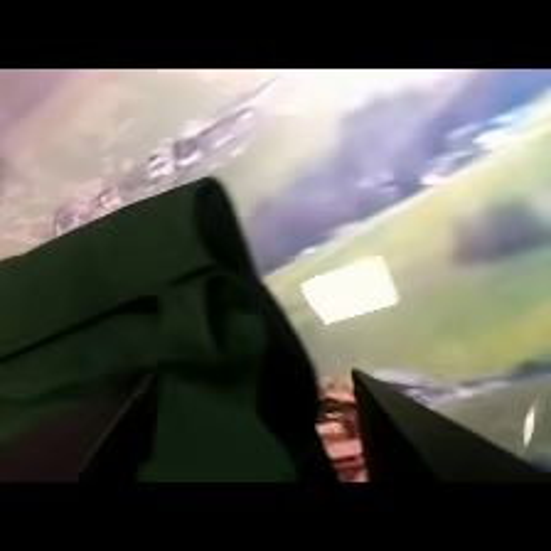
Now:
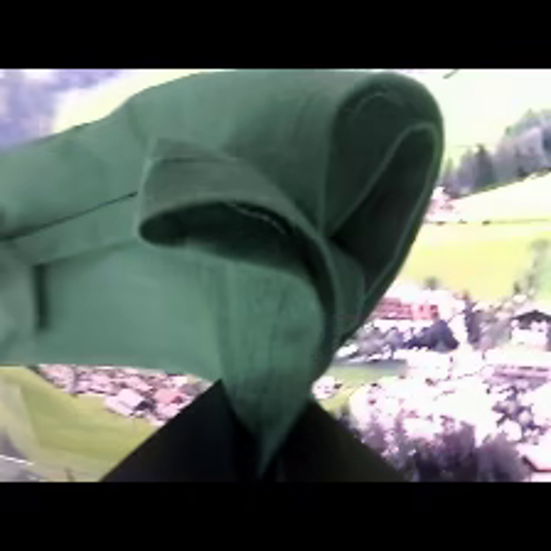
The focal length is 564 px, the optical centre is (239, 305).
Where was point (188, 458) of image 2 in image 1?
on the gripper
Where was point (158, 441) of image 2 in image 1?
on the gripper
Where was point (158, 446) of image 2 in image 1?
on the gripper
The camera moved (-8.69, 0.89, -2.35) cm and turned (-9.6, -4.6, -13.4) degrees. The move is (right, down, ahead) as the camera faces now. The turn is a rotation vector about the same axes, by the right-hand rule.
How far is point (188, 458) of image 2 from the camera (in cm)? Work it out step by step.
In image 1: it moves with the camera, so can't triangulate
Depth by eye ≈ 12.7 cm
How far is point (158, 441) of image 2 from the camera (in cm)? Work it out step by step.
In image 1: it moves with the camera, so can't triangulate
Depth by eye ≈ 13.9 cm
